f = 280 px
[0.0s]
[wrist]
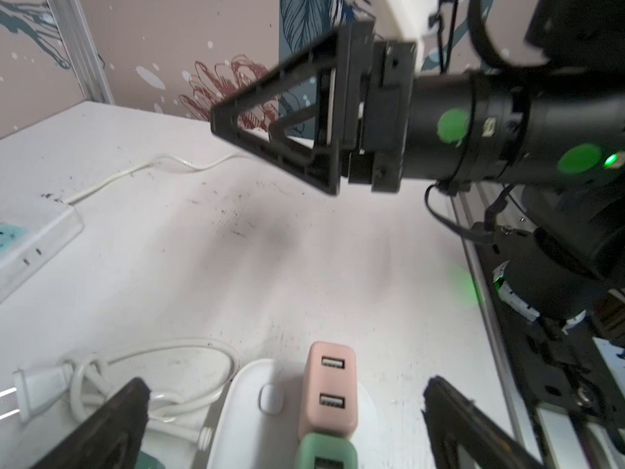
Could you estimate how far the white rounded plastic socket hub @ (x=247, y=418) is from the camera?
0.170 m.

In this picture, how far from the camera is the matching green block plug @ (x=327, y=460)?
0.128 m.

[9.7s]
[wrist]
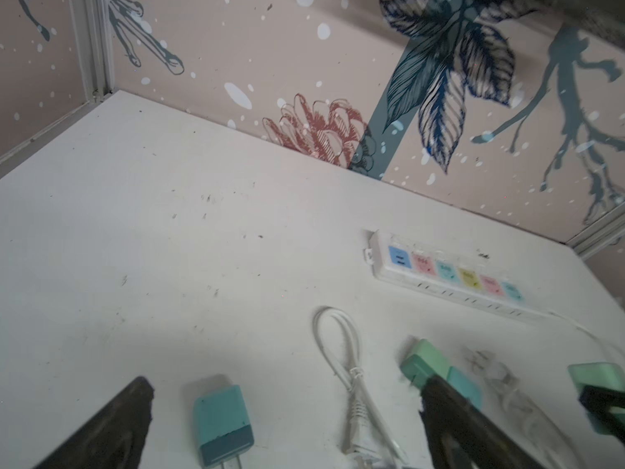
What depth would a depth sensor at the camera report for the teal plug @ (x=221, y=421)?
0.221 m.

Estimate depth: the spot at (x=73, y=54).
0.456 m.

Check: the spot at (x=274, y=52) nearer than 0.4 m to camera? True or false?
False.

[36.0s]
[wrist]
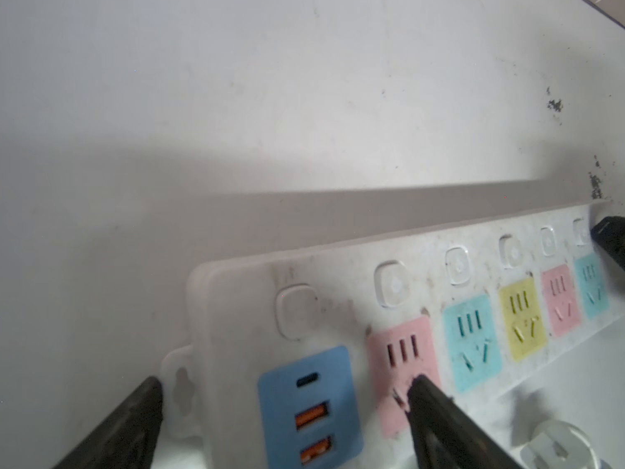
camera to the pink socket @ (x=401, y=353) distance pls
0.103 m.

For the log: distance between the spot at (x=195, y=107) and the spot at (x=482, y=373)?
0.157 m.

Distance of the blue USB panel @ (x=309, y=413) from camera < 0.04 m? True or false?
False.

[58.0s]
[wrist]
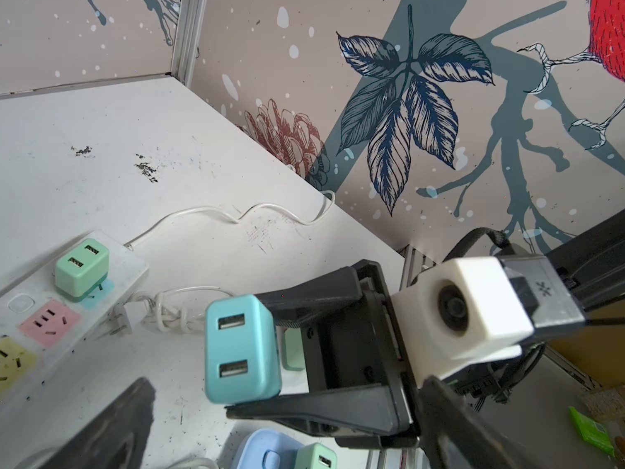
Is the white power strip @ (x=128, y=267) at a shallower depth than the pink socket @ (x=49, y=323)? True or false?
False.

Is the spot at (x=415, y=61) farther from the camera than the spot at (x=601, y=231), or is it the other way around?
The spot at (x=415, y=61).

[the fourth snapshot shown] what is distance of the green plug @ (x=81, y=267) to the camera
0.236 m.

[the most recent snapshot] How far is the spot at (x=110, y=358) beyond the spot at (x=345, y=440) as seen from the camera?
0.110 m.

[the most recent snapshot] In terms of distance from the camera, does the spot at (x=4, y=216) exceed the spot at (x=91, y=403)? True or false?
True.

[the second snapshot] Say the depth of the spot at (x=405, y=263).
0.439 m.

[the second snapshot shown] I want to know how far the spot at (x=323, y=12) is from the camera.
0.487 m.

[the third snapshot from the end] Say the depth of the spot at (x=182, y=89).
0.550 m.

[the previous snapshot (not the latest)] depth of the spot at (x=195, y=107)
0.110 m.

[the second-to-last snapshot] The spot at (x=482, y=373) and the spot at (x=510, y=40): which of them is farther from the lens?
The spot at (x=510, y=40).

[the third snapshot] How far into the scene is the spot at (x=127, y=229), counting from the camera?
0.094 m.

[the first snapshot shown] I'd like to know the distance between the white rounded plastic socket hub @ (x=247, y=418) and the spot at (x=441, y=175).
0.179 m.

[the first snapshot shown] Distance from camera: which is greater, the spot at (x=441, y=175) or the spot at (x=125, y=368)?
The spot at (x=125, y=368).

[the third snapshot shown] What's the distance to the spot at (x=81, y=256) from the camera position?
0.087 m.

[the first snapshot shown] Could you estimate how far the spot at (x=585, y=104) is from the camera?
0.139 m.

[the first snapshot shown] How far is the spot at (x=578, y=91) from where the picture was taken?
0.140 m.

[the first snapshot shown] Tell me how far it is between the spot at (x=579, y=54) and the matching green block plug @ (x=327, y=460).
0.198 m.

